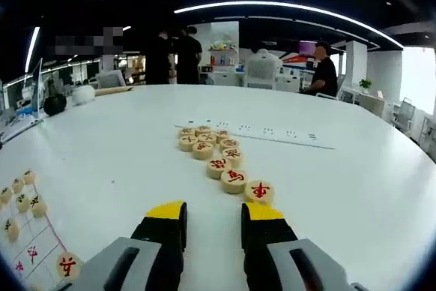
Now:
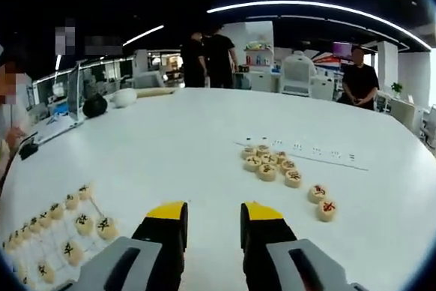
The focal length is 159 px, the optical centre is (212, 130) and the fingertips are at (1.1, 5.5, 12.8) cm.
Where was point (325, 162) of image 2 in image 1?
[279, 141]
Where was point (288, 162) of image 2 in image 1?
[229, 141]
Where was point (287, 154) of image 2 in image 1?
[229, 134]
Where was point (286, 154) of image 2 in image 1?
[228, 134]
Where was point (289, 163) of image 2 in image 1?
[230, 142]
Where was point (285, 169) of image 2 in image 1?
[223, 147]
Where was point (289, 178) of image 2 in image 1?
[226, 157]
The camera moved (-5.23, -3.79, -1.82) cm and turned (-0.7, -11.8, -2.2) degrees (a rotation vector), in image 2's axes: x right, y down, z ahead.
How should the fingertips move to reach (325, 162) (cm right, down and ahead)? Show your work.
Same point in image 1: (279, 141)
Lens distortion: too large to triangulate
Depth by eye ≈ 22.8 cm
Right of the camera ≈ 20.1 cm
Down from the camera ≈ 5.7 cm
From the fingertips = (right, down, depth) − fingertips = (20.1, 5.7, 22.8) − (1.1, 5.5, 12.8) = (19.0, 0.2, 10.0) cm
Between the fingers? no
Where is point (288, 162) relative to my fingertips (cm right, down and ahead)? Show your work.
Same point in image 1: (229, 141)
Lens distortion: too large to triangulate
Depth by eye ≈ 23.1 cm
Right of the camera ≈ 12.0 cm
Down from the camera ≈ 5.1 cm
From the fingertips = (right, down, depth) − fingertips = (12.0, 5.1, 23.1) − (1.1, 5.5, 12.8) = (10.9, -0.4, 10.3) cm
Between the fingers? no
